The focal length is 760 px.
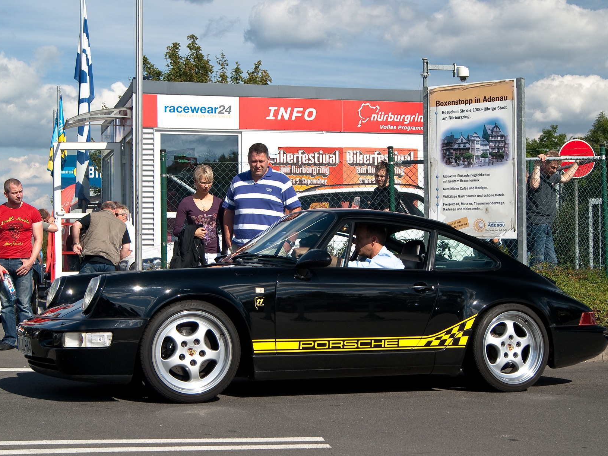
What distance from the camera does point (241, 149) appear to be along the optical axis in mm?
18582

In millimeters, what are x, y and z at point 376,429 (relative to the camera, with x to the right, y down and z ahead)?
(443, 1239, 4679)

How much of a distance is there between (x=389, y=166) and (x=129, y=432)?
6.17 m

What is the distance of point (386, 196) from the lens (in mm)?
9982

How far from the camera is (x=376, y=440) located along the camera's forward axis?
4417mm

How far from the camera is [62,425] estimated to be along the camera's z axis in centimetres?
457

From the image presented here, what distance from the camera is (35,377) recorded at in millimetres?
6349

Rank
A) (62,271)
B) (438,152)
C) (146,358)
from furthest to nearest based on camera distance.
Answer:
(62,271), (438,152), (146,358)

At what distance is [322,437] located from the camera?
4449mm

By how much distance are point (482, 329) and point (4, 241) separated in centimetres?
528

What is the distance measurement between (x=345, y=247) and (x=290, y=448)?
1947 mm

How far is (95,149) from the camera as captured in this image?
14.3 meters

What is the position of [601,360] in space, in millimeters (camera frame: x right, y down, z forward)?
(3127, 1394, 7992)

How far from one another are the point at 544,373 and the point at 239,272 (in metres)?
3.45

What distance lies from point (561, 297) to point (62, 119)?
2198cm

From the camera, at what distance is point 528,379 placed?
602 cm

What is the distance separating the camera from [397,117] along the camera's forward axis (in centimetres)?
1929

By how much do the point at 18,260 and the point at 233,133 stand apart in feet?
34.8

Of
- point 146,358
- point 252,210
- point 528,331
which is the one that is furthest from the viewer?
point 252,210

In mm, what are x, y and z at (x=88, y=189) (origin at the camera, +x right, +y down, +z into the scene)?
(-5951, -1057, 21093)

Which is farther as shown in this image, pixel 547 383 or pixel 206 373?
pixel 547 383

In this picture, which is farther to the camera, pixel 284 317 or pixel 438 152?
pixel 438 152

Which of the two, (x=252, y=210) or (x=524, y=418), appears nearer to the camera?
(x=524, y=418)
